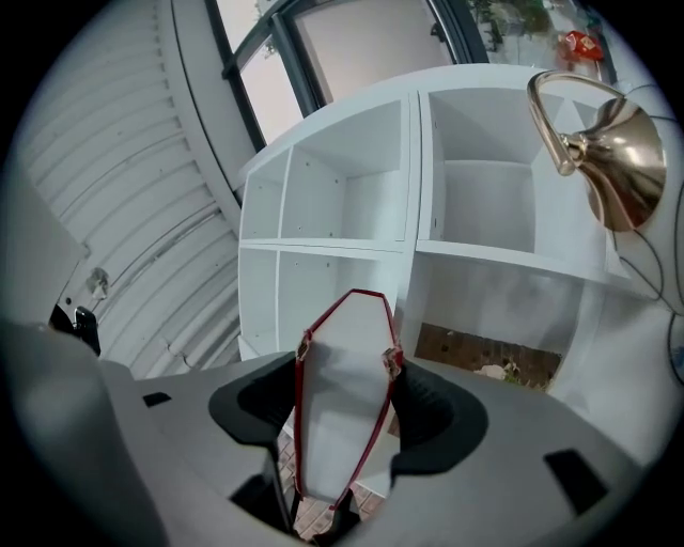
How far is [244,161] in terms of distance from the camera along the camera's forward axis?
1.165m

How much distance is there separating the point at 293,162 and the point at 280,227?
0.190 m

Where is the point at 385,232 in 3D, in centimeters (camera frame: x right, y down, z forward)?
(13.6, -13.3, 51.1)

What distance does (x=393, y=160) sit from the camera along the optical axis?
0.420 meters

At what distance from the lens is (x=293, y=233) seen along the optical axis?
439mm

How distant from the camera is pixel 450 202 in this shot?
46.1cm

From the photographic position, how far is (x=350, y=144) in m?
0.371

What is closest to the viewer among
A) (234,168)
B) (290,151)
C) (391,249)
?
(391,249)

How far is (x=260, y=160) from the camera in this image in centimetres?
81.7

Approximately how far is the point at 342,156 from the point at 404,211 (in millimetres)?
352

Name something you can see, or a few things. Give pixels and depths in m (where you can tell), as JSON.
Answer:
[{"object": "brass lamp", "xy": [606, 161]}, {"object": "book", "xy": [342, 378], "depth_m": 0.091}]

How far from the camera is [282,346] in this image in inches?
17.97

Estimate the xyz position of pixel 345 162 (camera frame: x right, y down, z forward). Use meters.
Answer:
(0.006, -0.361, 0.469)

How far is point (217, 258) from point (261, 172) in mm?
1267

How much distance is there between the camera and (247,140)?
112.1cm

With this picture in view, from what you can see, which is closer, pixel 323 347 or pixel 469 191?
pixel 323 347

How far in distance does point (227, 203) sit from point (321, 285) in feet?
4.376

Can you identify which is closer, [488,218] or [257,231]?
[488,218]
